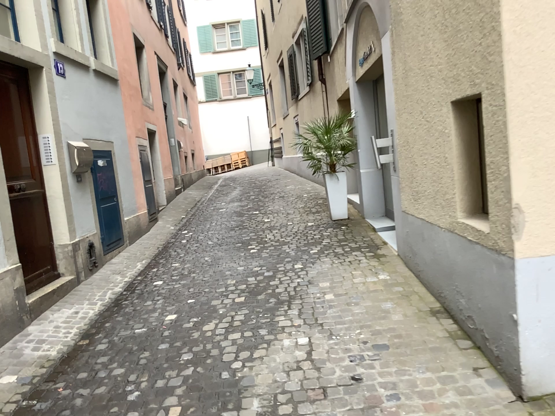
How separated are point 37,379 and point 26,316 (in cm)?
95

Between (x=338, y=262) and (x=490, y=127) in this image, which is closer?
(x=490, y=127)

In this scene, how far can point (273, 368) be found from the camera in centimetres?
282

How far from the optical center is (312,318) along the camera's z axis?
3.46 m

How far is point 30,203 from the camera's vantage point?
14.2 feet

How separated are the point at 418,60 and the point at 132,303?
318cm

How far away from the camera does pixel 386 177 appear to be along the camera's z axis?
477 cm

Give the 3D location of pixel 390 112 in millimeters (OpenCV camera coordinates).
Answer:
(1103, -897, 4320)

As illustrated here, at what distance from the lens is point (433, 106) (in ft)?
10.2

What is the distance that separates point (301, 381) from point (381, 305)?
117 cm

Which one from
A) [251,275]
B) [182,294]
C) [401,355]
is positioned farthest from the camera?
[251,275]

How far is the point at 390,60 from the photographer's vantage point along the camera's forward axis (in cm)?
410

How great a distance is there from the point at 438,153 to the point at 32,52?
3.76 meters

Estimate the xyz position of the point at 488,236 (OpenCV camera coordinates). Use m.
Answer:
(1.14, 0.15, 2.45)

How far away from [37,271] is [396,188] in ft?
11.4

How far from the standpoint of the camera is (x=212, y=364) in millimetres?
2961

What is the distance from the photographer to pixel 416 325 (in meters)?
3.18

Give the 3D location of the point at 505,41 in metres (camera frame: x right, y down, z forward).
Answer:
(1.05, -0.75, 2.07)

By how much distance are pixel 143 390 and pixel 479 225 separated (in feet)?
7.15

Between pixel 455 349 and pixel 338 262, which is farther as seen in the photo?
pixel 338 262

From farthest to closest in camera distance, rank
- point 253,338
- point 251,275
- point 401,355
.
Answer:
point 251,275, point 253,338, point 401,355

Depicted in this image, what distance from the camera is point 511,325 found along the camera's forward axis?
231cm

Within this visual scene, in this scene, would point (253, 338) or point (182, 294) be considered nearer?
point (253, 338)
